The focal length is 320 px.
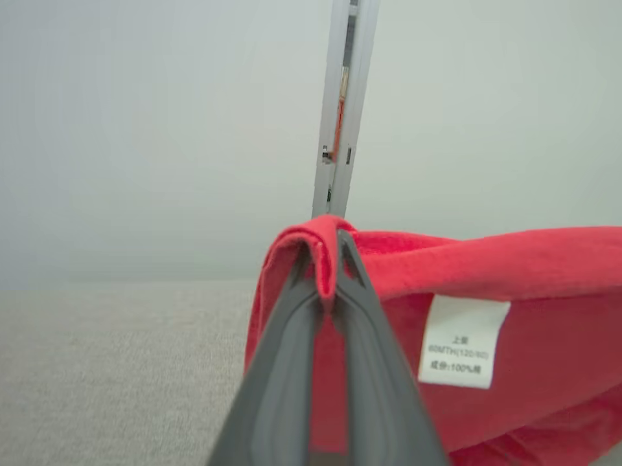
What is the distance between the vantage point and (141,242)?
0.633 meters

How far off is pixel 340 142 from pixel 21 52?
1.787ft

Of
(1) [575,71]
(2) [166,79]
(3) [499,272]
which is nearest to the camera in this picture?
(3) [499,272]

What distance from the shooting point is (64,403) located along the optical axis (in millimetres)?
241

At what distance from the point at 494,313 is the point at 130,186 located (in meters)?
0.629

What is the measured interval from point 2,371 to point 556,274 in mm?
395

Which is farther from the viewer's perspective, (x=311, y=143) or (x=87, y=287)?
(x=311, y=143)

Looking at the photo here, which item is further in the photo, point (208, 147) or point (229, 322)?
point (208, 147)

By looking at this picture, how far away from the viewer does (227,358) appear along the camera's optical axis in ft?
0.967

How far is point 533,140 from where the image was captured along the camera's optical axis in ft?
2.379

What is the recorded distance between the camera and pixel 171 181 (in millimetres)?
595

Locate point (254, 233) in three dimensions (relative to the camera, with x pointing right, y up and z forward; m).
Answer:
(-0.119, -0.001, 0.677)

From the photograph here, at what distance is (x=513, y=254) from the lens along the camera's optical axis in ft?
0.338

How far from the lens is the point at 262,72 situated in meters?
0.548

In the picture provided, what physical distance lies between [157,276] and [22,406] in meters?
0.449

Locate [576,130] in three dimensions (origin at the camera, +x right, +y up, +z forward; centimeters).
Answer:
(65.8, 25.5, 74.0)

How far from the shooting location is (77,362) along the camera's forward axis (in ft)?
0.909

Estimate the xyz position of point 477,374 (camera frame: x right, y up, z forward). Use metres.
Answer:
(0.059, -0.050, 0.110)

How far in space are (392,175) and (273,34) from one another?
36.3 centimetres

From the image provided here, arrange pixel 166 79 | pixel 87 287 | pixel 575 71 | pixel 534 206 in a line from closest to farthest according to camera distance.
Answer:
pixel 87 287
pixel 166 79
pixel 575 71
pixel 534 206

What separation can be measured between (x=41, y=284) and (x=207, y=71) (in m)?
0.532

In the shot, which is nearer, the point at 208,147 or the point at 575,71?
the point at 208,147

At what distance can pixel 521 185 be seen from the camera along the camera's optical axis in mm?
770
